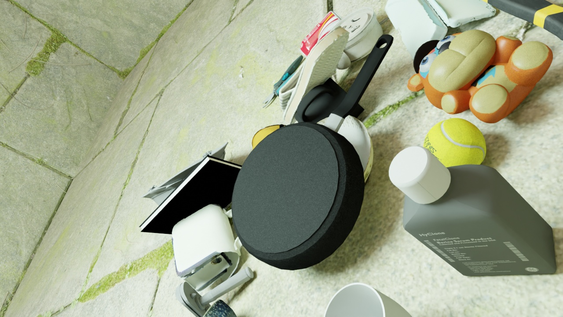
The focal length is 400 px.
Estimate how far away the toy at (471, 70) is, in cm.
48.9
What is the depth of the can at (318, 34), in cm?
84.2
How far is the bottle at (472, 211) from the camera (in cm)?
34.5
